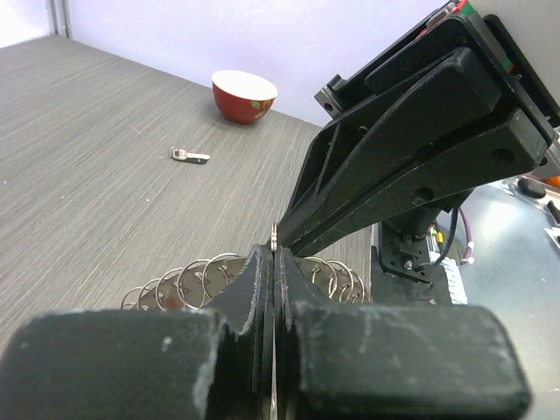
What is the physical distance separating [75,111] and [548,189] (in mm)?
932

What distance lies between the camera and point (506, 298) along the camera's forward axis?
1.476 ft

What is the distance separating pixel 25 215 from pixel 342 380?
423mm

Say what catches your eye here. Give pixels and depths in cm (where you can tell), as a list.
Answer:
- loose key (190,156): 50.0 cm
- bowl (243,94)

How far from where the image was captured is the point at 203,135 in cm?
56.1

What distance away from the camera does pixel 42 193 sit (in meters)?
0.381

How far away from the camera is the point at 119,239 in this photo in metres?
0.363

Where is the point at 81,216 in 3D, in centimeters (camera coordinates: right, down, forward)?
(-21.8, 0.5, 37.3)

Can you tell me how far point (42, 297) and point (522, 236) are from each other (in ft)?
2.236

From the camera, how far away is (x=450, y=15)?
114 millimetres

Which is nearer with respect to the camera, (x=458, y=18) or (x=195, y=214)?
(x=458, y=18)

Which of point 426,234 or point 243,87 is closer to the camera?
point 426,234

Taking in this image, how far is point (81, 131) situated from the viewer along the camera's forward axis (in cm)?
48.4

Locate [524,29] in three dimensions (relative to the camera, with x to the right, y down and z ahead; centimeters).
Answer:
(8.1, -6.1, 11.3)

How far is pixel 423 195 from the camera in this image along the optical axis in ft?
0.468

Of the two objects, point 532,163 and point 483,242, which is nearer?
point 532,163

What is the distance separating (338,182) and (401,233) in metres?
0.361

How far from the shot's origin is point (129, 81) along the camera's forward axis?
2.083 feet
